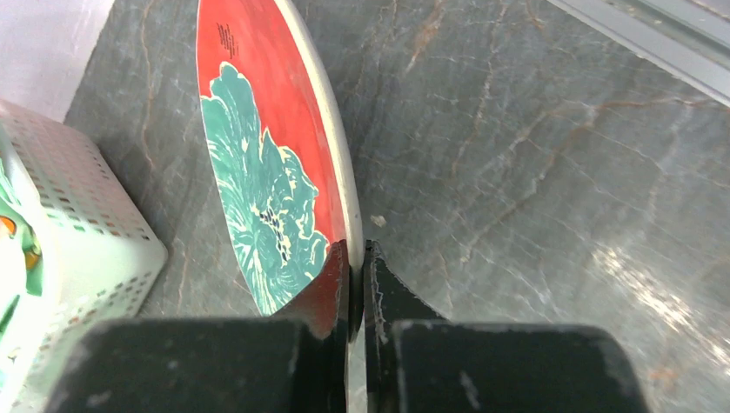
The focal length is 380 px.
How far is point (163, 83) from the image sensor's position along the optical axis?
0.34 metres

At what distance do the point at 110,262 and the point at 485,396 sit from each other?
0.31 metres

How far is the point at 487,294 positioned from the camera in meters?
0.20

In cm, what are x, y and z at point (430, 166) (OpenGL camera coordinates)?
(3.8, 2.3, -22.1)

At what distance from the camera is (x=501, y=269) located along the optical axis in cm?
20.1

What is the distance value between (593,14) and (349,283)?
0.18m

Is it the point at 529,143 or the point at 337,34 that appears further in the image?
the point at 337,34

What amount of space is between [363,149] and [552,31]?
0.12 meters

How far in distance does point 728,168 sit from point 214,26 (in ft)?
0.85

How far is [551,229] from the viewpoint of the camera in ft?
0.62

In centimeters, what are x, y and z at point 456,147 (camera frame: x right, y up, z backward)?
(5.2, 3.4, -21.4)

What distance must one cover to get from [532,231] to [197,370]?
0.19m

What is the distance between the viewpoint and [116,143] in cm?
37.9

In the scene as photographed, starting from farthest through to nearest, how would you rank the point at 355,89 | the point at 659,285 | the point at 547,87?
the point at 355,89, the point at 547,87, the point at 659,285

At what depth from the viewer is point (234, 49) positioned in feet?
0.69

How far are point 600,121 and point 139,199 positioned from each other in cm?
37.6

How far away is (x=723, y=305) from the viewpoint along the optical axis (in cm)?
15.8

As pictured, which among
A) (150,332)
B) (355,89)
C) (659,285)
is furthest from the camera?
(355,89)

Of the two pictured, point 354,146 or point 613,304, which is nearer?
point 613,304

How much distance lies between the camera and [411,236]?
22.6 centimetres

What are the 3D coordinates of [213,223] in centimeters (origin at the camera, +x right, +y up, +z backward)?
(-12.5, -1.4, -30.8)

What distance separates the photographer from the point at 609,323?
17.7 centimetres

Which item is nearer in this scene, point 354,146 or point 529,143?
point 529,143
